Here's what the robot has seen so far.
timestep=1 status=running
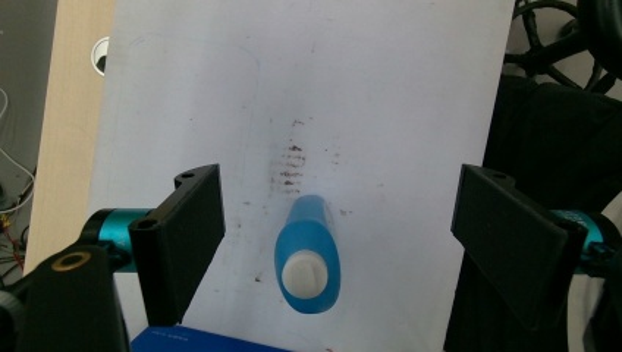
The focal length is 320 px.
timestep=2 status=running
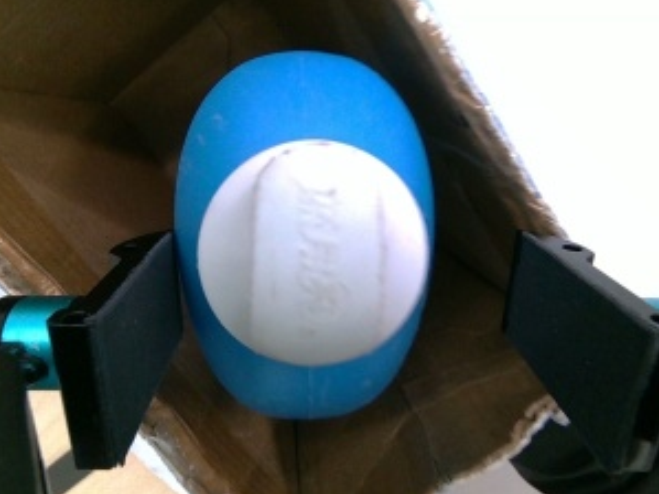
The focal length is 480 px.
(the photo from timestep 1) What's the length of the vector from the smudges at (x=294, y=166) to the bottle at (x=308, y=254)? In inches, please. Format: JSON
{"answer_in": 7.9}
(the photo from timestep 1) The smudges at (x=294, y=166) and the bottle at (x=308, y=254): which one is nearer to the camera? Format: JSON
{"answer": "bottle"}
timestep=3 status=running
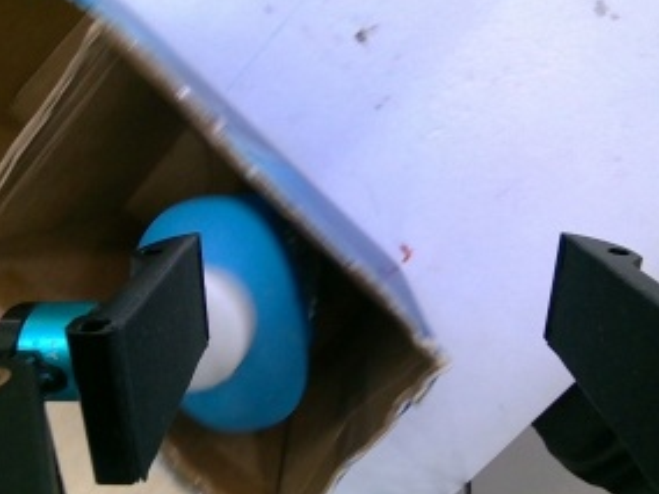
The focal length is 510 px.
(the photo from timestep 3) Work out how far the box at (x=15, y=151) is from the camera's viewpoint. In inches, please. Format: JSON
{"answer_in": 6.1}
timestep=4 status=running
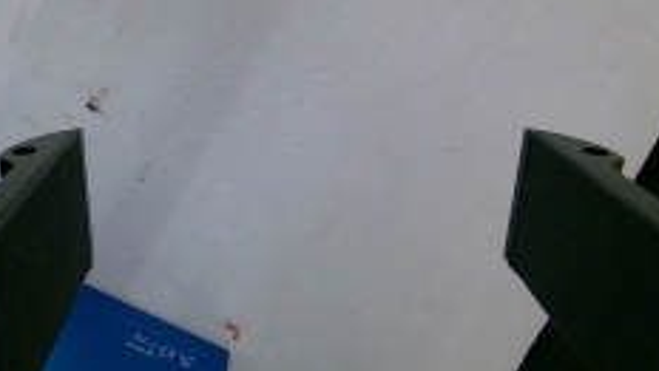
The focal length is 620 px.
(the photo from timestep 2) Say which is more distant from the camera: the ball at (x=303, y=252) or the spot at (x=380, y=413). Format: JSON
{"answer": "spot at (x=380, y=413)"}
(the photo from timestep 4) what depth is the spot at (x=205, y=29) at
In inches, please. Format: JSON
{"answer_in": 11.3}
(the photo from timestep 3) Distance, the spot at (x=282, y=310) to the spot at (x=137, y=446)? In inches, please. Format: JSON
{"answer_in": 3.5}
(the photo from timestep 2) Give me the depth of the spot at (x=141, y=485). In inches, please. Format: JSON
{"answer_in": 11.6}
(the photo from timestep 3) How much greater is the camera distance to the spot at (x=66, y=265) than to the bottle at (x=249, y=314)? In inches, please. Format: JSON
{"answer_in": 2.9}
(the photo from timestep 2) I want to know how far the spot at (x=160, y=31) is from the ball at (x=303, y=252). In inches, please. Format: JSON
{"answer_in": 6.7}
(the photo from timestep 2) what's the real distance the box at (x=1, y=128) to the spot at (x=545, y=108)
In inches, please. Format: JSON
{"answer_in": 9.8}
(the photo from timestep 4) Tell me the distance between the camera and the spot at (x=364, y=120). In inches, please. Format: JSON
{"answer_in": 12.1}
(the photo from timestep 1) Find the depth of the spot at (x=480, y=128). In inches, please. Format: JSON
{"answer_in": 15.9}
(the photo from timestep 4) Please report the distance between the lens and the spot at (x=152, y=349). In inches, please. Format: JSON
{"answer_in": 11.4}
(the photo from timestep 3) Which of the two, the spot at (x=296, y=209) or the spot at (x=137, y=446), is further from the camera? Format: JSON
{"answer": "spot at (x=296, y=209)"}
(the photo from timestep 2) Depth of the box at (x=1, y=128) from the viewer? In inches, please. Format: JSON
{"answer_in": 4.8}
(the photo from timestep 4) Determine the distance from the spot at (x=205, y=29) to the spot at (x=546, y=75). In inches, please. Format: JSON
{"answer_in": 6.5}
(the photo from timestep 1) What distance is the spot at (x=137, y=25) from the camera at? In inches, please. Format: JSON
{"answer_in": 16.3}
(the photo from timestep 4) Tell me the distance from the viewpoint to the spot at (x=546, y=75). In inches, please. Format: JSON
{"answer_in": 12.3}
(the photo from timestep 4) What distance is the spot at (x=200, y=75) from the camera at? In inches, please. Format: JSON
{"answer_in": 11.5}
